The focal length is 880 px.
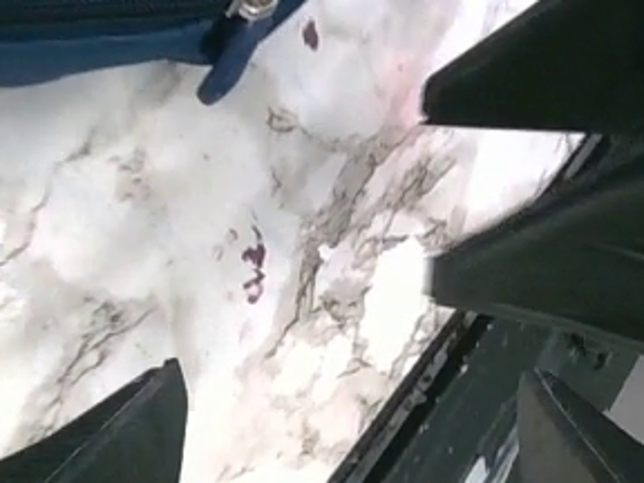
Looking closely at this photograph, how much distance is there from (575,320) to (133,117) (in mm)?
141

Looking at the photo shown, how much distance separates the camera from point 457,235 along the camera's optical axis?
0.381m

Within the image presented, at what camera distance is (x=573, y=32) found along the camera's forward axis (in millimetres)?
243

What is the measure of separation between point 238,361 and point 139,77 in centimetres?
9.7

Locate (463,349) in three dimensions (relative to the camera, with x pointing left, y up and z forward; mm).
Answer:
(-65, -49, 394)

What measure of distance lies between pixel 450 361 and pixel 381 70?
13.3 centimetres

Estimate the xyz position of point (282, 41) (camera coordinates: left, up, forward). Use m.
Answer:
(0.013, 0.067, 0.300)

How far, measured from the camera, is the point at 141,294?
26.7 centimetres

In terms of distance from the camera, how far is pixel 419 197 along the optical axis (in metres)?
0.360

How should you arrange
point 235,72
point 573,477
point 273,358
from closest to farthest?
point 573,477 → point 235,72 → point 273,358

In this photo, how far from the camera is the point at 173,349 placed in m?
0.277

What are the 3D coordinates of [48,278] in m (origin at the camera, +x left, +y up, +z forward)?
(0.074, -0.010, 0.245)

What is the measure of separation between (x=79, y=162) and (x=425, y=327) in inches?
6.83

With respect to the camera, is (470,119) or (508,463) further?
(508,463)

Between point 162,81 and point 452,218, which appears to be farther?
point 452,218

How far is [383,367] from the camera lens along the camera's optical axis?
35.1cm

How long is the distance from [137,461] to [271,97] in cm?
19.6

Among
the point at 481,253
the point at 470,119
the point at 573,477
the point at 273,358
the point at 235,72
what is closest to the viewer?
the point at 573,477

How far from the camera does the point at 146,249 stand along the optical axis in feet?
0.875

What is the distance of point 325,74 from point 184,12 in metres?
0.121

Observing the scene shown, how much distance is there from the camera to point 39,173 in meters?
0.241

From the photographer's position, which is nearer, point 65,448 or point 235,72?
point 65,448

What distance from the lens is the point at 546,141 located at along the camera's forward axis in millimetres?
431
